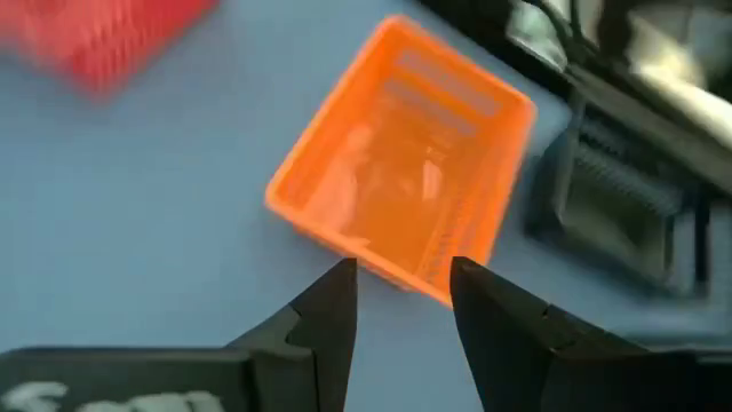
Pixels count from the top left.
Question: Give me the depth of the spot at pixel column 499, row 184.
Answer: 20.9 cm

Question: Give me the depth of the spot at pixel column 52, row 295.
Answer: 17.8 cm

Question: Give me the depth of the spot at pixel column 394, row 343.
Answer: 21.9 cm

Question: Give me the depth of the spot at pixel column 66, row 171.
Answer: 19.7 cm

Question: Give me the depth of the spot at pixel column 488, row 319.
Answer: 7.9 cm

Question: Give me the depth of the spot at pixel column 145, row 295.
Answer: 18.9 cm

